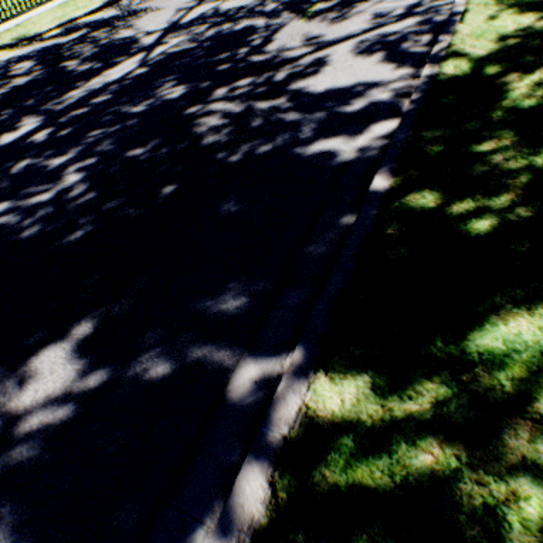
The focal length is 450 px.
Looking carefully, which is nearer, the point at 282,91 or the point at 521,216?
the point at 521,216

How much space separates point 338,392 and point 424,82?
373 centimetres

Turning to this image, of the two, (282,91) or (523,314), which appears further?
(282,91)

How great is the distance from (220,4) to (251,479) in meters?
9.65

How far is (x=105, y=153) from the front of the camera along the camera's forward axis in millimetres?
5268

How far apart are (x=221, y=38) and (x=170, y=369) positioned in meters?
6.51

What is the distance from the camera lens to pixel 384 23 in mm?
6568

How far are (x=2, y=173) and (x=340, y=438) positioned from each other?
5.19 metres

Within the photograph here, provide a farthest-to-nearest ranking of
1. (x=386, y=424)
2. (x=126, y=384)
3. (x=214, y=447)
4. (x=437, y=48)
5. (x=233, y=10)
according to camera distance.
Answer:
(x=233, y=10)
(x=437, y=48)
(x=126, y=384)
(x=214, y=447)
(x=386, y=424)

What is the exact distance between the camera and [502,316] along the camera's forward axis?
2580 millimetres

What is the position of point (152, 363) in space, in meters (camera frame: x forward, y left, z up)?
(3.00, 0.77, -0.59)

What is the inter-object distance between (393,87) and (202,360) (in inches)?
153

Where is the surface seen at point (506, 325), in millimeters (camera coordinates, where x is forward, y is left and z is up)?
(2536, -1306, -290)

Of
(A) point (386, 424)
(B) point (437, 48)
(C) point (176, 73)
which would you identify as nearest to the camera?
(A) point (386, 424)

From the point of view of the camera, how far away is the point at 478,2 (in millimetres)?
6116

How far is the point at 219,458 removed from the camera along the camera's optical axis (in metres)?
2.48

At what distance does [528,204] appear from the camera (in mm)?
3153

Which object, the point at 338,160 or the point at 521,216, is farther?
the point at 338,160

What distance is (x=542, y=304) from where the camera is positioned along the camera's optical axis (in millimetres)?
2583

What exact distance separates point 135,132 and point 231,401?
159 inches

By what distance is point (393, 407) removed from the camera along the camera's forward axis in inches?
92.4

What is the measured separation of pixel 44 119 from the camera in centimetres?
642

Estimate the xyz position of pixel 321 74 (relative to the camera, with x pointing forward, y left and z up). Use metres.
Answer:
(5.69, -0.64, 2.56)
